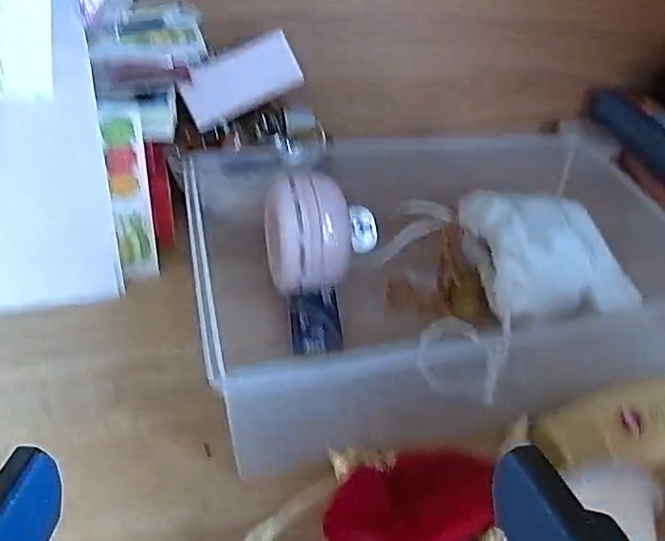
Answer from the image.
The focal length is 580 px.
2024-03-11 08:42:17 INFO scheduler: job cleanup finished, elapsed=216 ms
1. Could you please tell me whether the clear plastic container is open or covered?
The clear plastic container is open at the top.
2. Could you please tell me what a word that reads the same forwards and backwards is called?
A palindrome
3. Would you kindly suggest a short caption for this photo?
Small items on a cluttered wooden table
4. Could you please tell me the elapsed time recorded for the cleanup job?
216 ms
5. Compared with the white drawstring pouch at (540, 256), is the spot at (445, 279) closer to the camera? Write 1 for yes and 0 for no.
0
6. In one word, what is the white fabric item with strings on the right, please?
Pouch
